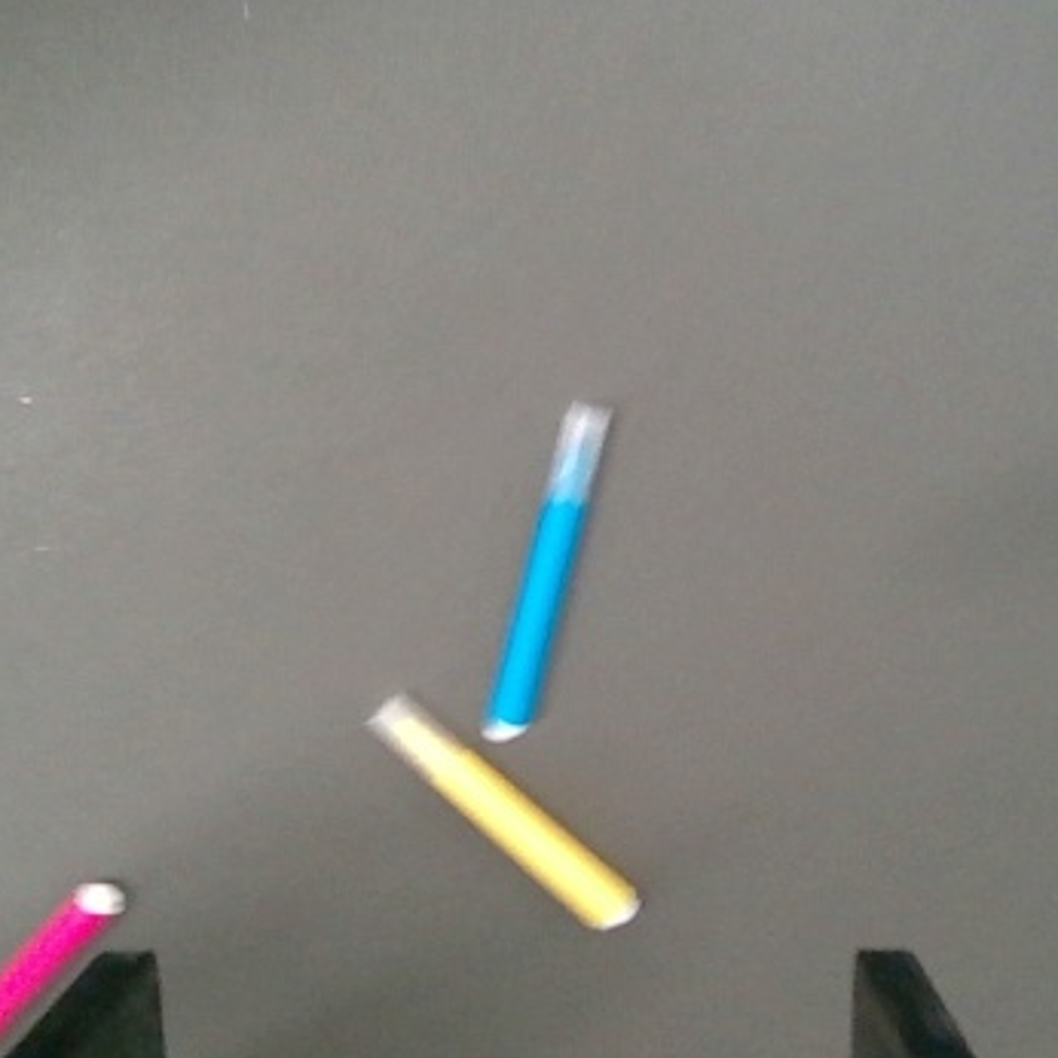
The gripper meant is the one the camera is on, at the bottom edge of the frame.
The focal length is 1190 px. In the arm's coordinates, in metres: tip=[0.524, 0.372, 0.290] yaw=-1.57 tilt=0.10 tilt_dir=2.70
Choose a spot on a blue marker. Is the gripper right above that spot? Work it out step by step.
Blue marker: at (542, 579)
Where the gripper would land: (558, 576)
Offset right in the image ~ -0.006 m
Offset up in the image ~ -0.001 m
Image right, in the arm's axes = (cos(yaw), sin(yaw)) = (cos(-1.57), sin(-1.57)) = (0.001, -1.000)
Image up, in the arm's axes = (-sin(yaw), cos(yaw)) = (1.000, 0.001)
Move = offset right * image right + offset up * image up = -0.006 * (0.001, -1.000) + (-0.001) * (1.000, 0.001) = (-0.001, 0.006) m
Target = tip + move = (0.524, 0.372) + (-0.001, 0.006) = (0.523, 0.378) m
Distance to move = sqrt((-0.001)**2 + 0.006**2) = 0.006 m
Lined up (within 0.02 m)? 0.006 < 0.02, so yes
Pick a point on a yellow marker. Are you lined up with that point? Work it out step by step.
Yellow marker: at (506, 811)
Where the gripper would land: (558, 576)
Offset right in the image ~ -0.022 m
Offset up in the image ~ -0.097 m
Image right, in the arm's axes = (cos(yaw), sin(yaw)) = (cos(-1.57), sin(-1.57)) = (0.001, -1.000)
Image up, in the arm's axes = (-sin(yaw), cos(yaw)) = (1.000, 0.001)
Move = offset right * image right + offset up * image up = -0.022 * (0.001, -1.000) + (-0.097) * (1.000, 0.001) = (-0.097, 0.022) m
Target = tip + move = (0.524, 0.372) + (-0.097, 0.022) = (0.427, 0.394) m
Distance to move = sqrt((-0.097)**2 + 0.022**2) = 0.099 m
Lined up (within 0.02 m)? 0.099 >= 0.02, so no
